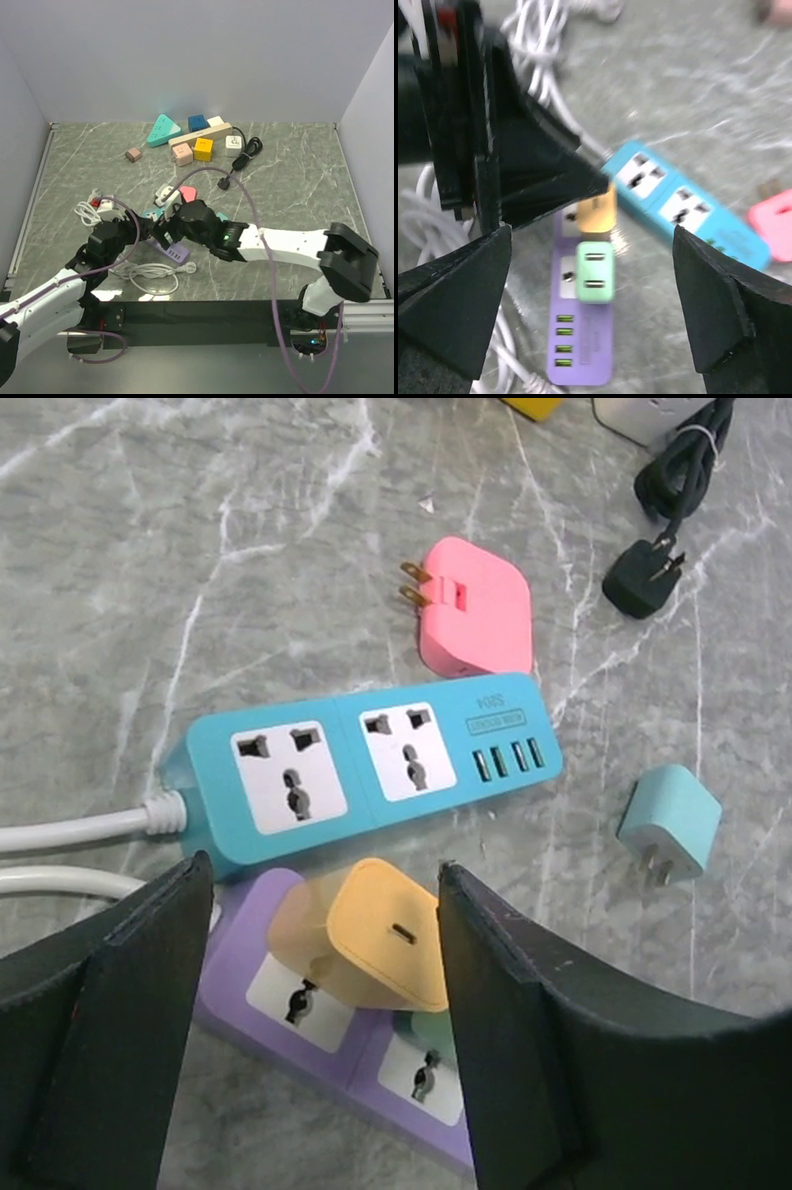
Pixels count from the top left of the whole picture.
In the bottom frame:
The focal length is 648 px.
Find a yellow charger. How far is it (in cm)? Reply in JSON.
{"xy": [387, 933], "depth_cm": 16.3}
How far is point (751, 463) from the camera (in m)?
0.53
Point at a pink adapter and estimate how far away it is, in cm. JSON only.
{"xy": [476, 604], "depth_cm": 29.5}
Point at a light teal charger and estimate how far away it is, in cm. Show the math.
Pixel: (670, 823)
Edges: (638, 780), (703, 869)
Size in pixels = sqrt((703 - 638)**2 + (869 - 780)**2) = 110 px
Real size ~ 5.4 cm
Distance = focal length * real size / size in pixels = 648 * 5.4 / 110 = 31.8 cm
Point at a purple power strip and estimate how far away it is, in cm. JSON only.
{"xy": [310, 1017], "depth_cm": 19.1}
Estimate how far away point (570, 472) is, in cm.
39.2
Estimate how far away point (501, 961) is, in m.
0.09
